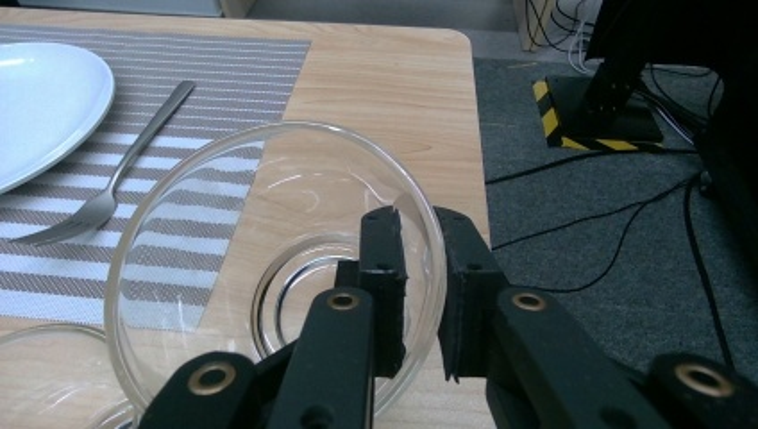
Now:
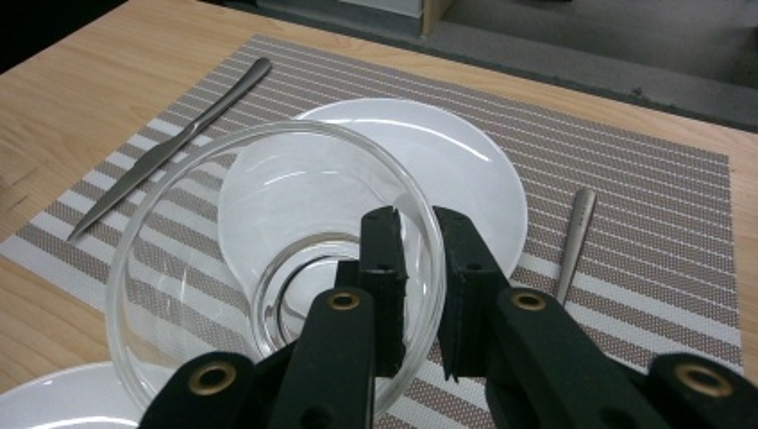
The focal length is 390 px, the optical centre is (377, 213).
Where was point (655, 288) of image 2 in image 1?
[220, 133]
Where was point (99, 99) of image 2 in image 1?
out of view
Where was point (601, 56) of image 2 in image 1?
[393, 25]
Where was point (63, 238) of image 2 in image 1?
out of view
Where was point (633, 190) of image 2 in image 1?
[229, 75]
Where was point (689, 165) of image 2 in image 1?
[280, 51]
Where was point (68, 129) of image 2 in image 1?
out of view
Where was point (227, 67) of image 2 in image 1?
out of view
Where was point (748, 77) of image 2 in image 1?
[506, 24]
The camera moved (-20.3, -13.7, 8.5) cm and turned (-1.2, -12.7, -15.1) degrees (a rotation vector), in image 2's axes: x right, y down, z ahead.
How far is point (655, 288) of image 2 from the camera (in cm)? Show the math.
In image 1: (220, 133)
Lens distortion: small
With the camera's turn undone = (220, 133) rotated by (1.2, 12.7, 15.1) degrees = (338, 104)
Parallax in x = 338 - 655 = -317 px
Pixels from centre = 338 - 377 = -39 px
Depth = (focal length · move right - pixels from centre · move ahead) / parallax = (390 · (-20.3) - (-39) · 8.5) / (-317) = (-7917 - (-331.5)) / (-317) = -7585.5 / (-317) = 23.9 cm
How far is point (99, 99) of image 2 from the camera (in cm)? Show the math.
In image 1: out of view, so can't triangulate
Depth ≈ 36.0 cm
